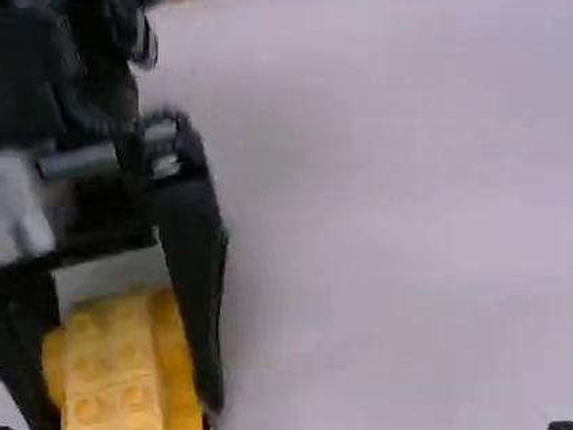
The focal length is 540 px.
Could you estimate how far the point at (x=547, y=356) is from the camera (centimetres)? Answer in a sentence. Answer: Measured from the camera, the point at (x=547, y=356) is 21.5 cm away.
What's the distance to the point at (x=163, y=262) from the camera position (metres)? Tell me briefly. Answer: The depth of the point at (x=163, y=262) is 0.266 m.
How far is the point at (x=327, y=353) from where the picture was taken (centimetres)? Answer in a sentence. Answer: The point at (x=327, y=353) has a depth from the camera of 22.5 cm.
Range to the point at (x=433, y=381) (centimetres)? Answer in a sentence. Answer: The camera sees the point at (x=433, y=381) at a depth of 21.3 cm.
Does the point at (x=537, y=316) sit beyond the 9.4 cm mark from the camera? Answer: Yes
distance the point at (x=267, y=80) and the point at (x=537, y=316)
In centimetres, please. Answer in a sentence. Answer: In the real scene, the point at (x=267, y=80) and the point at (x=537, y=316) are separated by 21.7 cm, point to point.
